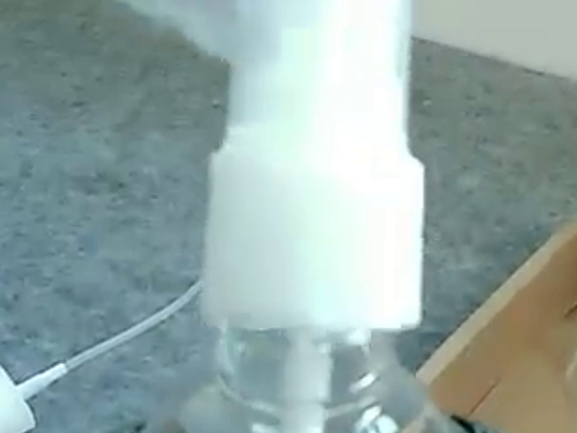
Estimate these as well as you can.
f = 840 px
the spot at pixel 366,267 camera depth: 0.083 metres
camera range to the spot at pixel 564,396: 0.280 metres
depth order the spot at pixel 506,308 vs the spot at pixel 70,297 - farther: the spot at pixel 70,297
more remote of the spot at pixel 287,175 and the spot at pixel 118,362: the spot at pixel 118,362
the spot at pixel 510,409 camera distance: 0.276 metres
